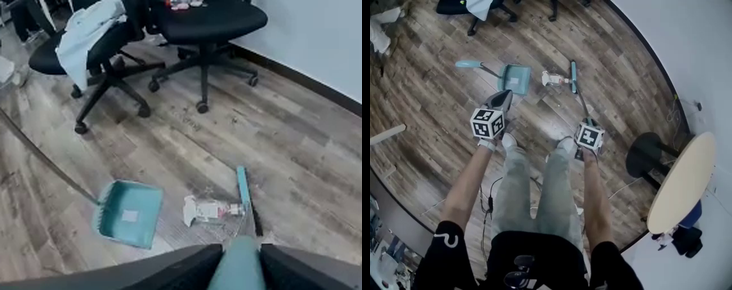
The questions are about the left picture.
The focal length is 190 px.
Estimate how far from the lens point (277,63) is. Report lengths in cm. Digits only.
113.7
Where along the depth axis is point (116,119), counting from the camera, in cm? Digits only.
117.4
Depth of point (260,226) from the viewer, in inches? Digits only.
26.2
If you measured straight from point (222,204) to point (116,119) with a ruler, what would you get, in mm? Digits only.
785
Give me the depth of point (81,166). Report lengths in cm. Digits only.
102.2
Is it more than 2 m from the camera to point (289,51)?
No
